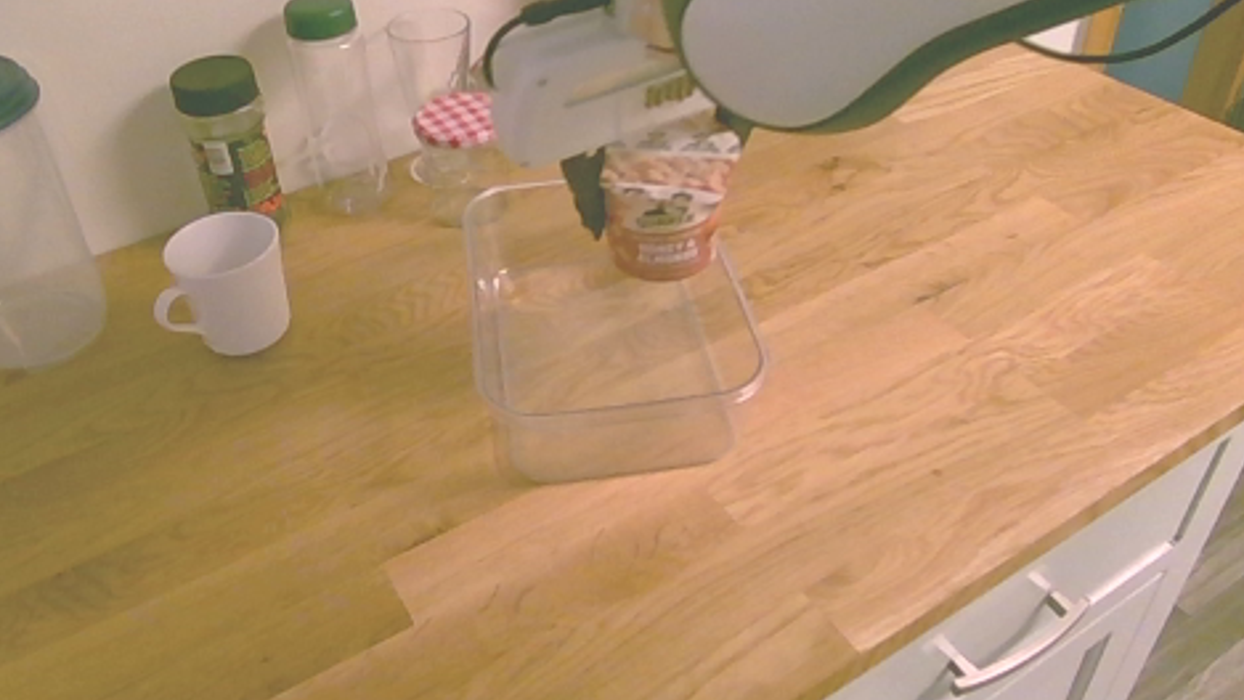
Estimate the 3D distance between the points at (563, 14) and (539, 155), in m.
0.082
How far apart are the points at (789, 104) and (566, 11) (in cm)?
17.5
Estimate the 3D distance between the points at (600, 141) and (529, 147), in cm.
4.4
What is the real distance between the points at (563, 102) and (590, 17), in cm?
4.7
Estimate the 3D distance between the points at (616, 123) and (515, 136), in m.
0.060
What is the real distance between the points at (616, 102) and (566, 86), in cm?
3.7
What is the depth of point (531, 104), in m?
0.529
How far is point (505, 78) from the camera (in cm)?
52.8
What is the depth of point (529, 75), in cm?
51.5
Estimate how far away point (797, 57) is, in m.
0.353
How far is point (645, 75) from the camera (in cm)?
55.1
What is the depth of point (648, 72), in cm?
55.1
